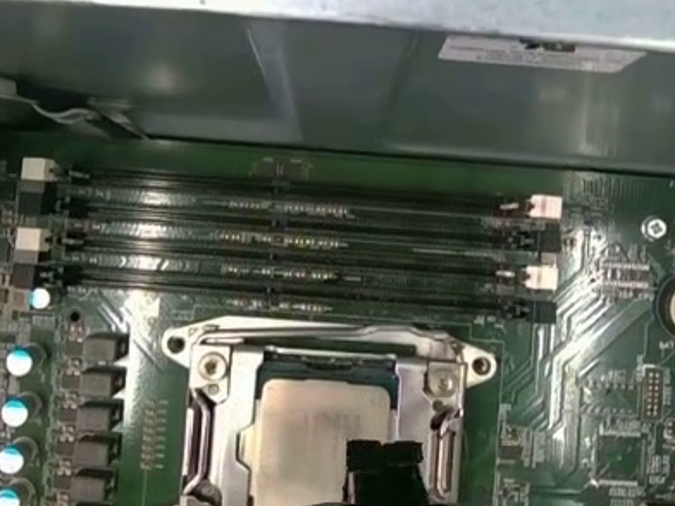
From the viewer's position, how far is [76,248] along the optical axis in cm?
20.6

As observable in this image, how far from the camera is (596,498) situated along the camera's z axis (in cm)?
21.5

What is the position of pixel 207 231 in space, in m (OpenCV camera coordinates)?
(-0.040, -0.007, 0.211)

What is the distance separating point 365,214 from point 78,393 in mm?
103

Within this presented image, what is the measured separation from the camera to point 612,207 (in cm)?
21.3

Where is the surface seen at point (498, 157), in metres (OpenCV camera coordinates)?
(0.047, -0.028, 0.200)

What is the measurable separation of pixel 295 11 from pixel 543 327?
0.561 feet

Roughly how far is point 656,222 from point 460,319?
0.225 feet

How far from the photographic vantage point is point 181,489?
0.21 meters

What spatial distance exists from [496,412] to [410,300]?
4.4 cm

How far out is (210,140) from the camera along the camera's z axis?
8.08 inches

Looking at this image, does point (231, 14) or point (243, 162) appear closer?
point (231, 14)

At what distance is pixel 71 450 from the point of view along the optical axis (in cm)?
21.2

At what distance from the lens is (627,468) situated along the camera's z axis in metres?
0.21

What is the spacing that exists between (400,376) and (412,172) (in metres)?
0.06

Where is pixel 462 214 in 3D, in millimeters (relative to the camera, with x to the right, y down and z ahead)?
(38, -12, 210)

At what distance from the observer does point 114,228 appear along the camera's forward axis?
0.687 ft

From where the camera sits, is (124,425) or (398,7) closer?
(398,7)

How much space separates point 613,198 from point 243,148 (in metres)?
0.12

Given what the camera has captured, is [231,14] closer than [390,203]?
Yes

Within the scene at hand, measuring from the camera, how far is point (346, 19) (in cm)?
6.4
